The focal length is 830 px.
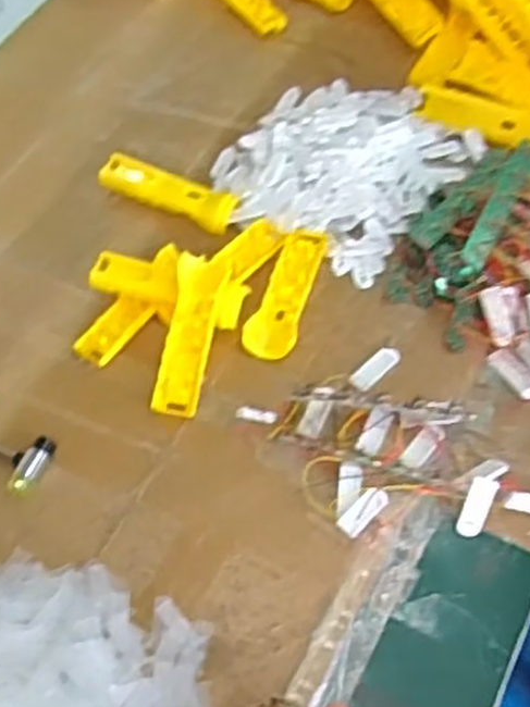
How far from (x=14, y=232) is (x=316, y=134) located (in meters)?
0.367

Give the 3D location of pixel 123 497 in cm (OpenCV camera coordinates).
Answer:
(-13.5, 13.8, 77.9)

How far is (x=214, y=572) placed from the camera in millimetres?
732

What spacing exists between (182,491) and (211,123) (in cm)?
51.4

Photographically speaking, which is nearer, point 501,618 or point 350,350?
point 501,618

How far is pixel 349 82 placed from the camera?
112.0 cm

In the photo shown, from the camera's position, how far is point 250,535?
0.758 metres

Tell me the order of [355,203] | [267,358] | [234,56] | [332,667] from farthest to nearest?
[234,56]
[355,203]
[267,358]
[332,667]

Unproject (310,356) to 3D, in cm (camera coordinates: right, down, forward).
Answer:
(4.5, 0.5, 85.3)

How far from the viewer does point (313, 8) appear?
1224 mm

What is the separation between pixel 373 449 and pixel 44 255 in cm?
44.6

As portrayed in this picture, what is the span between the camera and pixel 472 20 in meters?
1.136

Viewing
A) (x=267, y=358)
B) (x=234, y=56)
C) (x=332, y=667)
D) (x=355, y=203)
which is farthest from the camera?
(x=234, y=56)

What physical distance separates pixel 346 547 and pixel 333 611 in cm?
6.0

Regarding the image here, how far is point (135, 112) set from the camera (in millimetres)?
1095

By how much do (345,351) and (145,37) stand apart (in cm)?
57.9

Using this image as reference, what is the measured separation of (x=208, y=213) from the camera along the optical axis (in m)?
0.970

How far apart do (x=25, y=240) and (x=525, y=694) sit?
1.108 metres

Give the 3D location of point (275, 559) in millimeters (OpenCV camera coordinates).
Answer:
(10, 188, 742)

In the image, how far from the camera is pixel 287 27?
3.948 ft

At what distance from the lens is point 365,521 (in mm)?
737

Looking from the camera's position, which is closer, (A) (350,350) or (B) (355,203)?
(A) (350,350)

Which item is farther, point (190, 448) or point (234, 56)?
point (234, 56)
